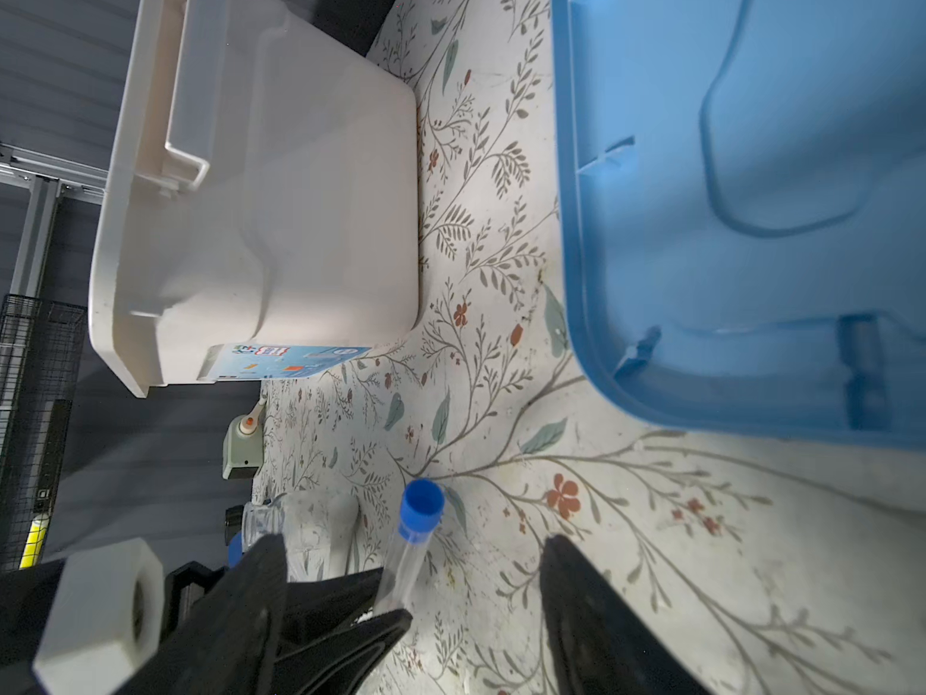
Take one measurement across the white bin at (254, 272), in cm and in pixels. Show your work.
Physical size ~ 17.6 cm
Edge pixels: (106, 188), (416, 188)
Size in the image = 416 - 106 = 310 px
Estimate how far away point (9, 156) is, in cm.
65.2
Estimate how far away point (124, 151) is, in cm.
17.2
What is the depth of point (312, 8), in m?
0.432
